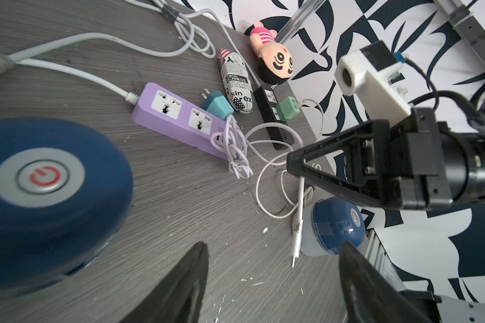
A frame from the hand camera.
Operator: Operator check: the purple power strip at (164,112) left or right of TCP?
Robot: Left
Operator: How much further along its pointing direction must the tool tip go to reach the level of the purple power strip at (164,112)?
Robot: 186 millimeters
